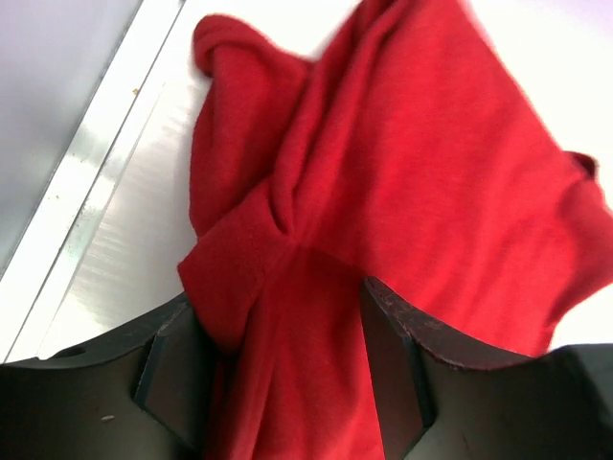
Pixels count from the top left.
quick check: the red cloth at (x=393, y=158) left or right of the tool tip
Right
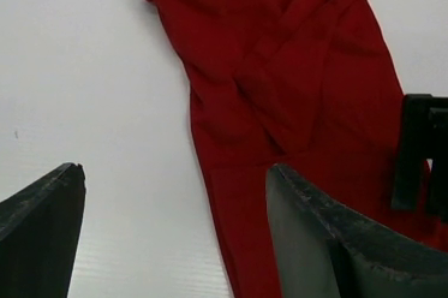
quick check: the red cloth at (x=282, y=52) left or right of the tool tip
Right
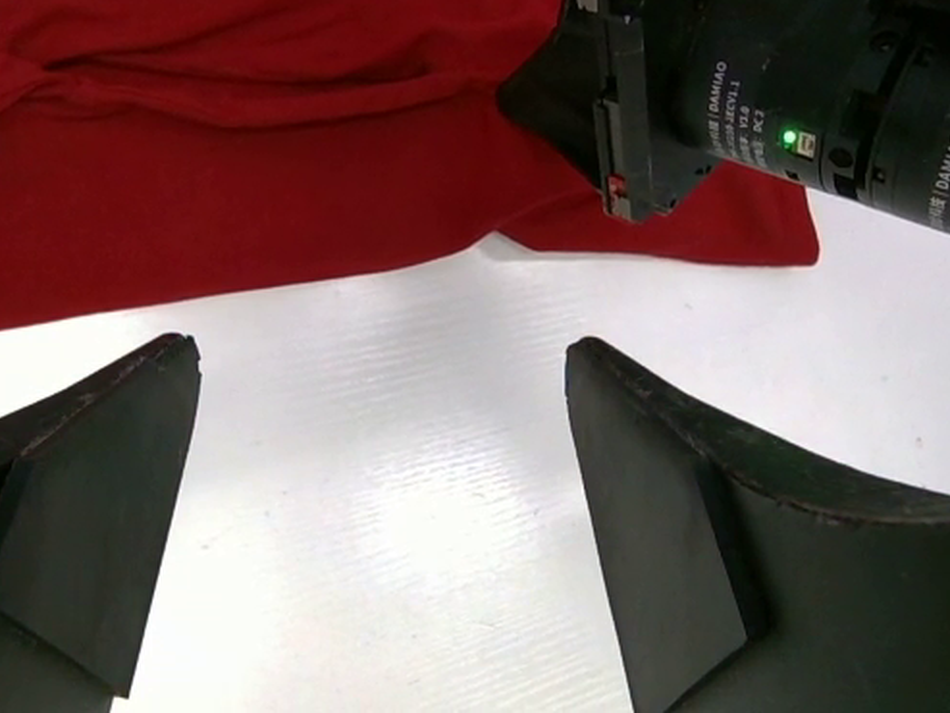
quick check: the red cloth at (x=164, y=43) left or right of the tool tip
Left
